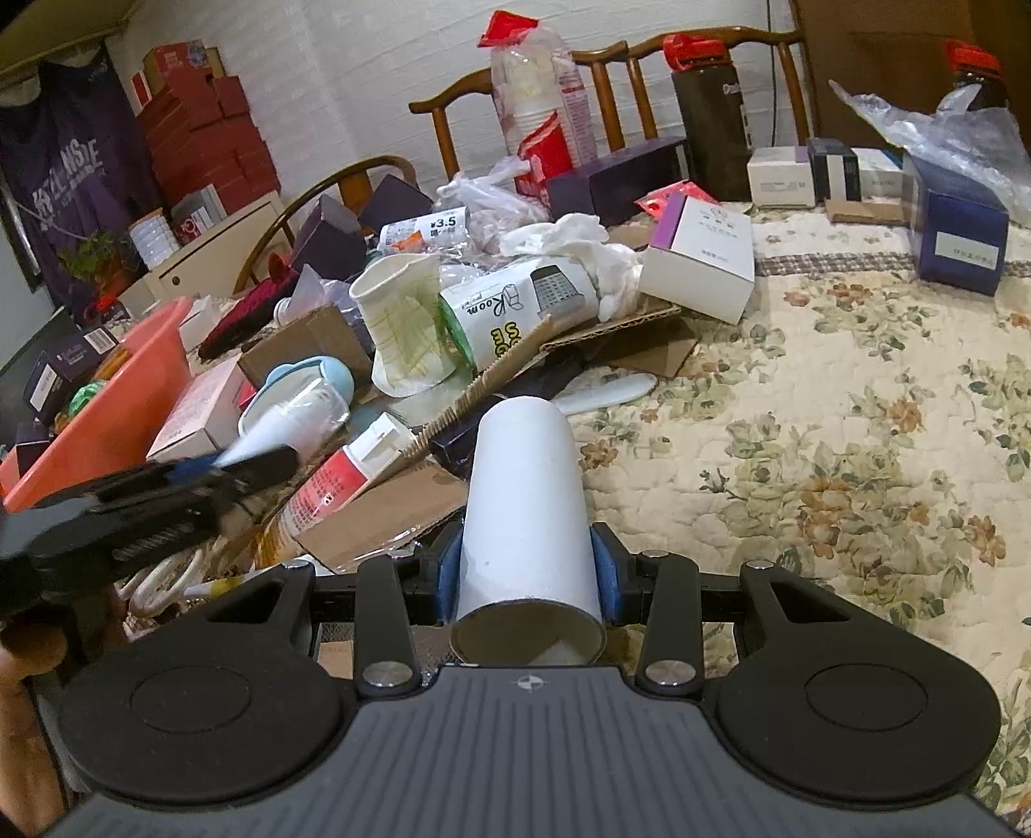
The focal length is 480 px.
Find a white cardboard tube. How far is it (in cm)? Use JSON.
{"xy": [528, 580], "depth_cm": 9.8}
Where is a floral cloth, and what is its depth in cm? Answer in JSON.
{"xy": [846, 438], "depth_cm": 16.9}
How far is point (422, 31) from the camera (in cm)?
104.9
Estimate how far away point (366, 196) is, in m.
1.364
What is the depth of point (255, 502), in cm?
17.5
